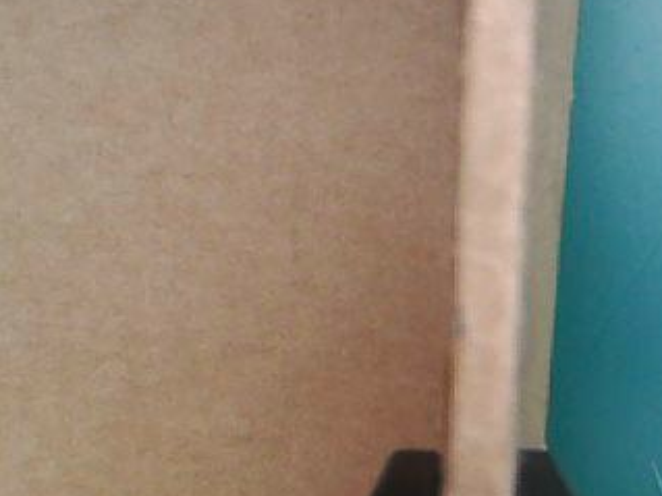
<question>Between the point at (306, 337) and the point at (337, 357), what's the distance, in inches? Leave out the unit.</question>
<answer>0.3</answer>
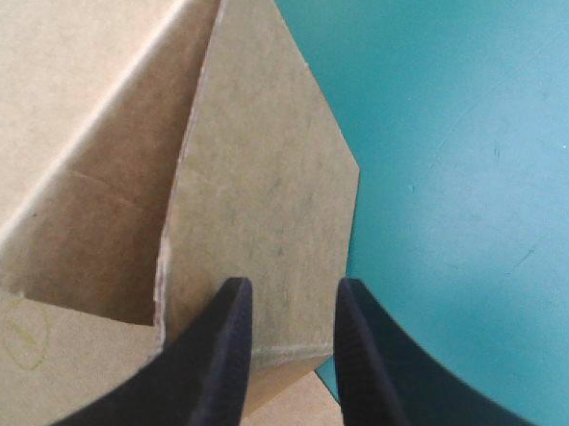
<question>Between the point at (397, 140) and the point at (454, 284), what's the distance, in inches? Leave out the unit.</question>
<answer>3.3</answer>
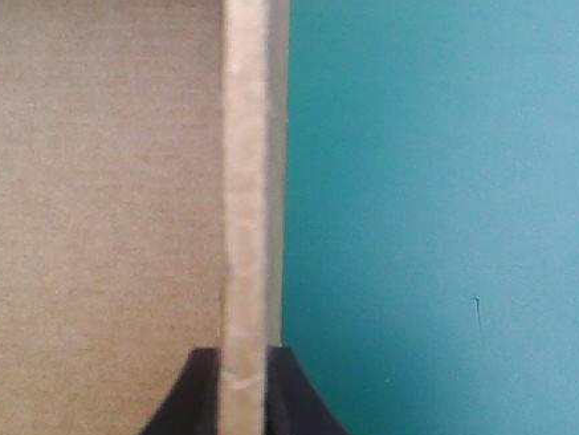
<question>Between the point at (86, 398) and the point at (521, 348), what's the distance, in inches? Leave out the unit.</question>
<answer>9.5</answer>
